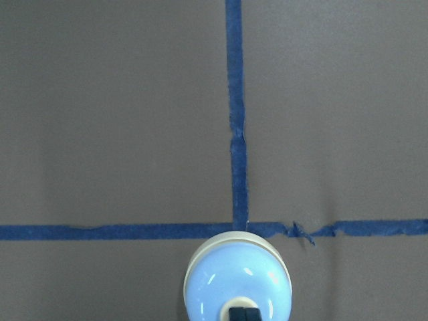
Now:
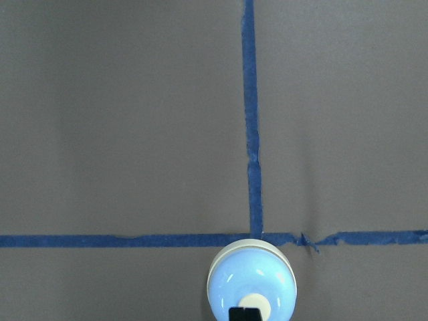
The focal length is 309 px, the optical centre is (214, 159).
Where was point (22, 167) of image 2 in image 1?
out of view
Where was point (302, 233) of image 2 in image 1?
[294, 222]
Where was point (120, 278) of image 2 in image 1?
[76, 277]
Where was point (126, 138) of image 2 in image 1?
[83, 108]
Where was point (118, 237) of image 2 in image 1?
[74, 228]
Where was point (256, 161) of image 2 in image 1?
[241, 137]
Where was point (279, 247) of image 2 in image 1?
[267, 238]
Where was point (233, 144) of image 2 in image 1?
[214, 115]
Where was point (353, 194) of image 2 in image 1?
[354, 177]
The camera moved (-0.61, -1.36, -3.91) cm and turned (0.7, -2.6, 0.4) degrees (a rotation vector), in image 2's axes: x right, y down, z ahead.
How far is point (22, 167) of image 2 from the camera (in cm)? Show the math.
In image 1: out of view, so can't triangulate
Estimated depth ~ 24.5 cm
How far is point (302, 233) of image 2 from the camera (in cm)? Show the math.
In image 1: (294, 222)
Lens distortion: small
Without the rotation = (294, 222) rotated by (-0.7, 2.6, -0.4) degrees = (310, 226)
Parallax in x = 310 - 302 = 8 px, too small to triangulate
Estimated depth ~ 23.0 cm
